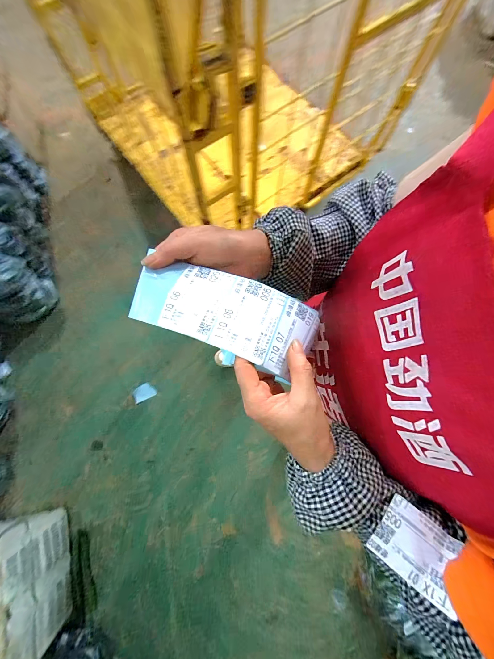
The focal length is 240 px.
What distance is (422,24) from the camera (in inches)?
26.10

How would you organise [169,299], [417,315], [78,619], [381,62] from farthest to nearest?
1. [78,619]
2. [381,62]
3. [169,299]
4. [417,315]

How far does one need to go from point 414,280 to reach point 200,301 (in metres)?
0.18

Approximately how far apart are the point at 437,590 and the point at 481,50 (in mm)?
2391

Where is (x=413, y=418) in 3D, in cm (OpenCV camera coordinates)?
(12.1, 6.5, 17.6)

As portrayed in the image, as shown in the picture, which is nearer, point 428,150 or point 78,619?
point 78,619

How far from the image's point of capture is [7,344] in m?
1.18

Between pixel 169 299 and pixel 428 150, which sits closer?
pixel 169 299

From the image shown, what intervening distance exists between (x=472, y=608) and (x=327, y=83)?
994 mm

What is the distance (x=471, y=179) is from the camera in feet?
0.52

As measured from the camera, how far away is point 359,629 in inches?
42.78

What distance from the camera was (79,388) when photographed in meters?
1.17

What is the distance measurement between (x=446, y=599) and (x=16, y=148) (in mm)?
2003

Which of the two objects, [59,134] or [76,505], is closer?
[76,505]

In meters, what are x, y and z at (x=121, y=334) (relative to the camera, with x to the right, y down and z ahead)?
(-0.647, 0.028, 1.248)

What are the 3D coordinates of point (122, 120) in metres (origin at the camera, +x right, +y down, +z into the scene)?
(-0.555, -0.929, 1.077)

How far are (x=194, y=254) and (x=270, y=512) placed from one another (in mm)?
1258

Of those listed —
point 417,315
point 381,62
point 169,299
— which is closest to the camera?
point 417,315

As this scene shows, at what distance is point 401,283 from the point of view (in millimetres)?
197

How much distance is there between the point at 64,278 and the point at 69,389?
0.59 m

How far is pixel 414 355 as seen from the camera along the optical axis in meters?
0.18

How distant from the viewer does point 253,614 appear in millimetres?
1001

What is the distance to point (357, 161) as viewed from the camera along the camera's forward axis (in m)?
1.08
